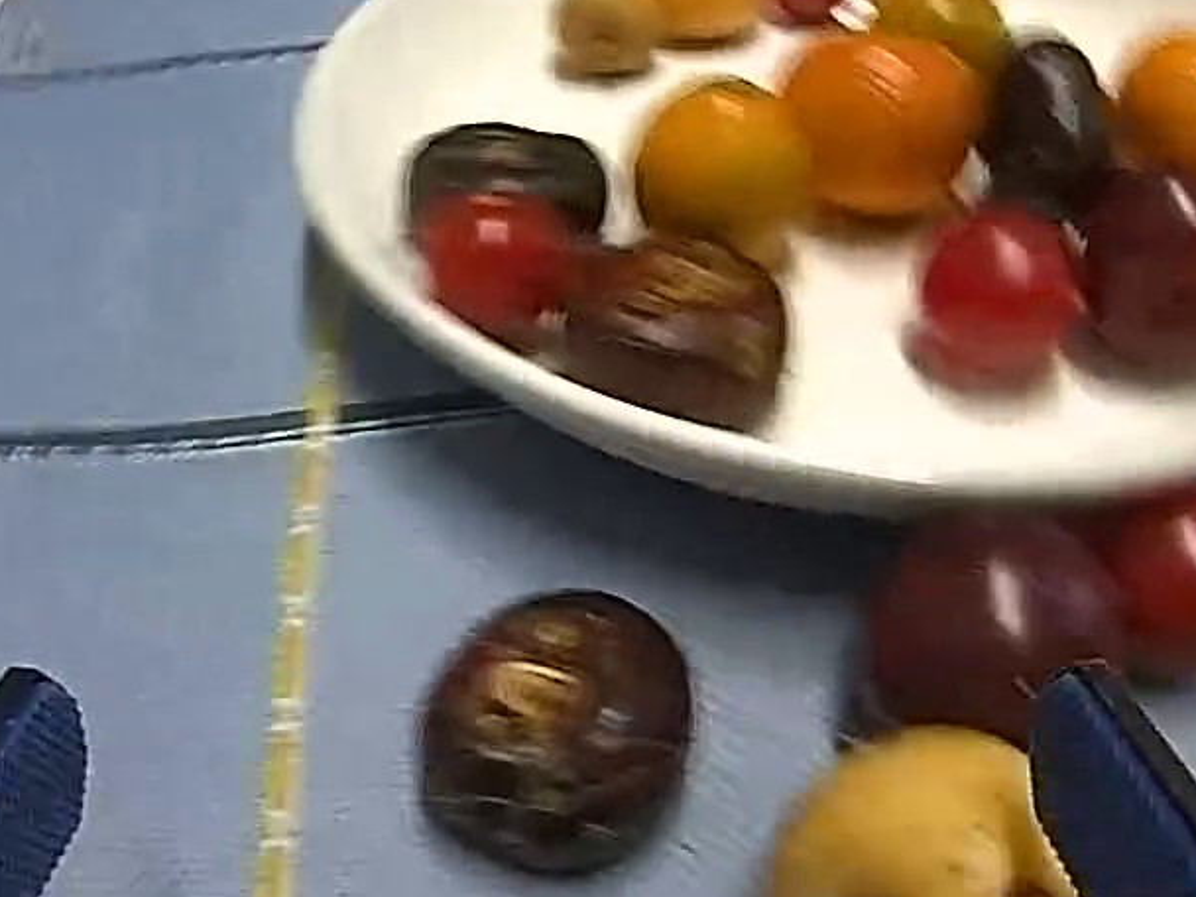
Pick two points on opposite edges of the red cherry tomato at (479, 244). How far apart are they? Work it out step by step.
True span ≈ 3.1 cm
Edge pixels: (427, 212), (567, 300)
Apparent span = √((567 − 427)² + (300 − 212)²) = 165 px
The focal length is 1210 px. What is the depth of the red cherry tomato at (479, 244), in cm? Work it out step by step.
Distance from the camera = focal length × true span ÷ apparent span = 1210 × 3.1 ÷ 165 = 22.7 cm
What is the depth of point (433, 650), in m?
0.20
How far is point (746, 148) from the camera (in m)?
0.23
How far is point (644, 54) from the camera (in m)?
0.31
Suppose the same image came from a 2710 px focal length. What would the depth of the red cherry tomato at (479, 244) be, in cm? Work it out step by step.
Distance from the camera = focal length × true span ÷ apparent span = 2710 × 3.1 ÷ 165 = 50.9 cm
